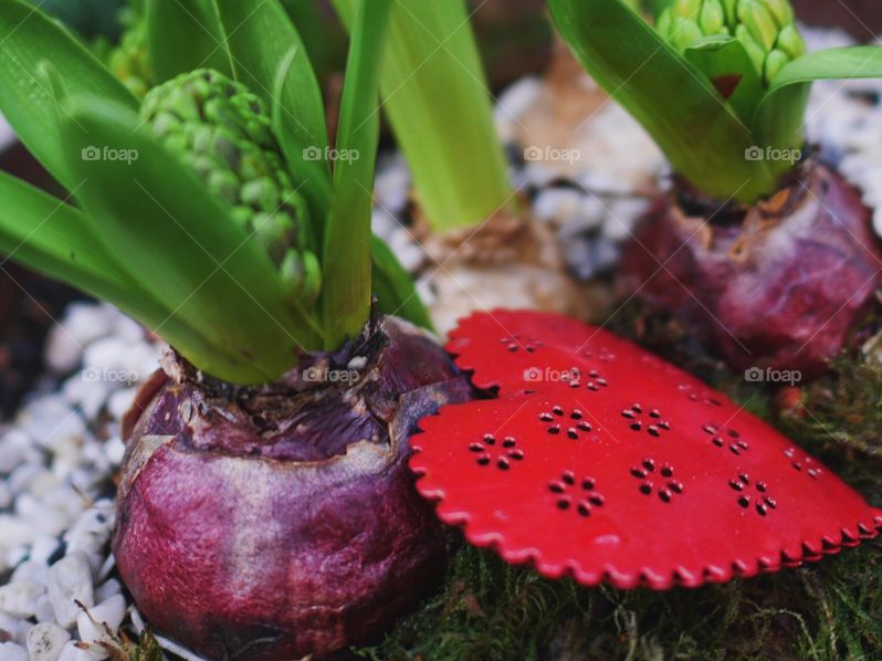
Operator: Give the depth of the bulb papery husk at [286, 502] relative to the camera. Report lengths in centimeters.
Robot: It's roughly 26.7 cm from the lens.
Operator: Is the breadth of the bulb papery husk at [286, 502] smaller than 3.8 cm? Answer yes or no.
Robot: no
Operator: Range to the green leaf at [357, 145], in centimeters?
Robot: The green leaf at [357, 145] sits about 25.9 cm away.
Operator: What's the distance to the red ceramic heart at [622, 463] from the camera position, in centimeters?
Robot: Somewhere near 26.6 cm.
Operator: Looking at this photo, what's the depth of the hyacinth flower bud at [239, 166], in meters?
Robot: It's 0.264 m away.
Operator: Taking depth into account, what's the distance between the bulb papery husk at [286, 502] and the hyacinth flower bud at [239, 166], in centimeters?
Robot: It's about 5.4 cm.
